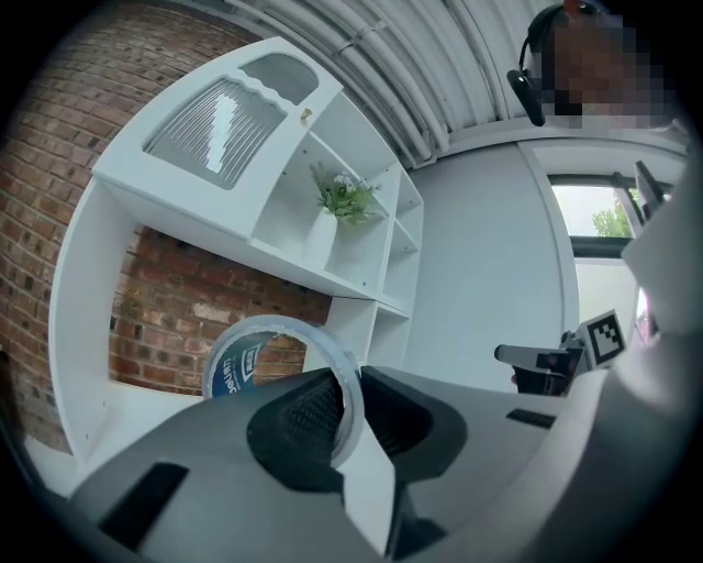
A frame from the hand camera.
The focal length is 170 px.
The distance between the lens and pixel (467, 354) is seventy-six centimetres.
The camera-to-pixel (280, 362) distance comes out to sixty-one centimetres.
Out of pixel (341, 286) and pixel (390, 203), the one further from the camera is pixel (390, 203).
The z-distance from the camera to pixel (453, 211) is one hundred nine centimetres.
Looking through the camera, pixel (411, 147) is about one hundred eighteen centimetres away.
